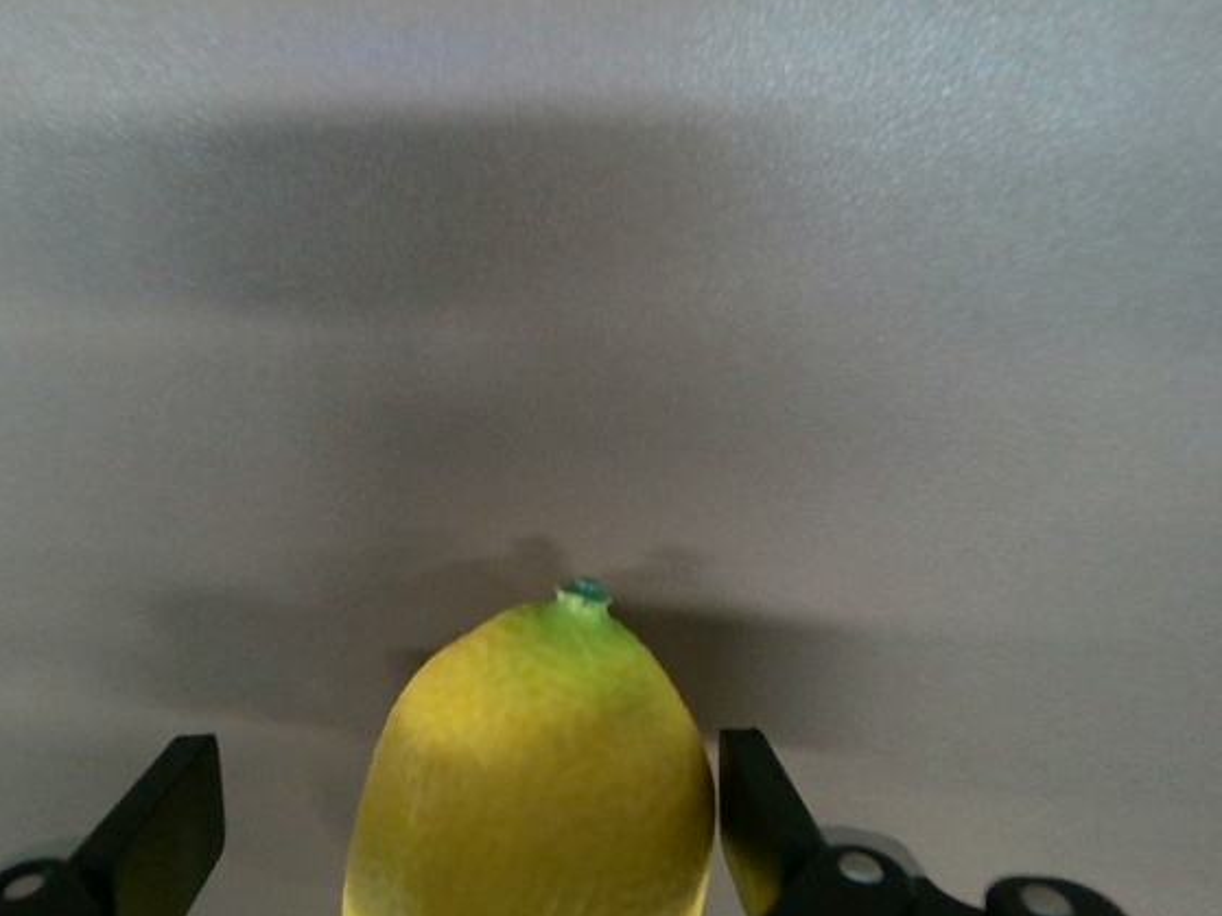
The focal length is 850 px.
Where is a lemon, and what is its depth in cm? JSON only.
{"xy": [534, 814], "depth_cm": 12.2}
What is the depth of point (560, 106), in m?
0.131
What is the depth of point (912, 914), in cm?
9.8
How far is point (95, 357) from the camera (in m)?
0.159
